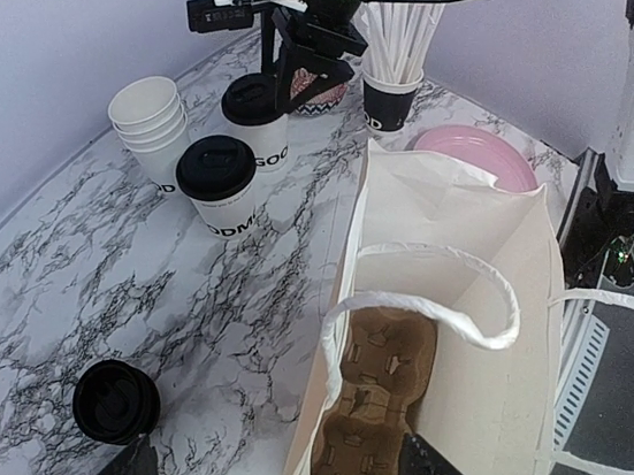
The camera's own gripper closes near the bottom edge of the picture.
Work out where to send the fingers, relative to themselves, to reach the black lid at x=215, y=168. Report lengths in millimetres.
62 left, 6 up, 340 forward

Gripper needs to go left or right to reach the paper bag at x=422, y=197?
right

Give the up/down error between the gripper's forward axis and the paper bag, measured in the wrist camera view. Report lengths in millimetres.
30 up

With 61 millimetres more along my pointing direction, would I still be short of the paper bag? Write 1 for yes and 0 for no.
1

